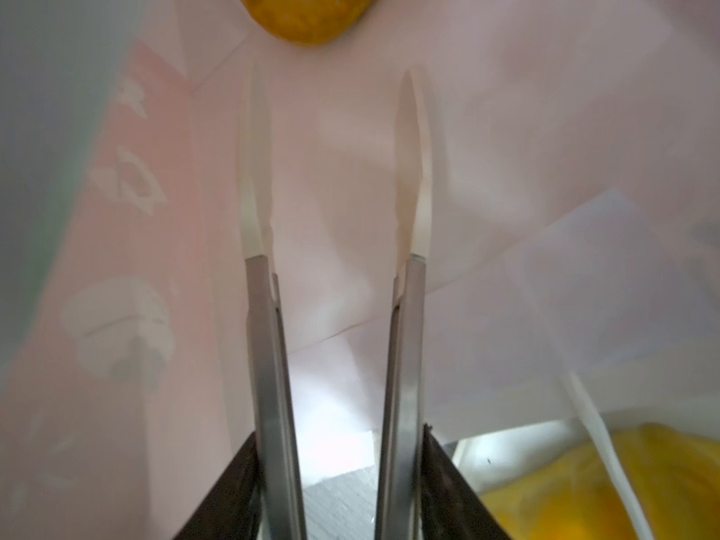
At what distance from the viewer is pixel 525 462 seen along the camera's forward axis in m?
0.14

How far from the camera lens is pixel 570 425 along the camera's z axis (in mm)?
139

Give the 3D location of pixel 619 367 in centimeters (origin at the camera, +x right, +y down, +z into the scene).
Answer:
(10.9, 3.9, 13.4)

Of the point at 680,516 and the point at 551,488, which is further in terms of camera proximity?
the point at 551,488

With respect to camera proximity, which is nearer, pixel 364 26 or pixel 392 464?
pixel 392 464

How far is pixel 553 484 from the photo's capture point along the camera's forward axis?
0.12m

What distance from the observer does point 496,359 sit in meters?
0.15

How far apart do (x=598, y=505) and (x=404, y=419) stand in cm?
8.7

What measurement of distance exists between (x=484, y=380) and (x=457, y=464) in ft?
0.13

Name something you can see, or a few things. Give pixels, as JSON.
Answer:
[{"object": "paper bag", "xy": [350, 187]}]

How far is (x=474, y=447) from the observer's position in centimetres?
15.0

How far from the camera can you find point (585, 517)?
0.11 m

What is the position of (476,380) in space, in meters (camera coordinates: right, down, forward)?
(0.056, 0.051, 0.151)

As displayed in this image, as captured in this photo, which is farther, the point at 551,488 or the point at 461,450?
the point at 461,450

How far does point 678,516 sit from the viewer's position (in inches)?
3.83

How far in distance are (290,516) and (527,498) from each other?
10.9 centimetres

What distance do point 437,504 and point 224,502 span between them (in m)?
0.04

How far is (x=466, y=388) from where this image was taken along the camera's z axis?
0.15m
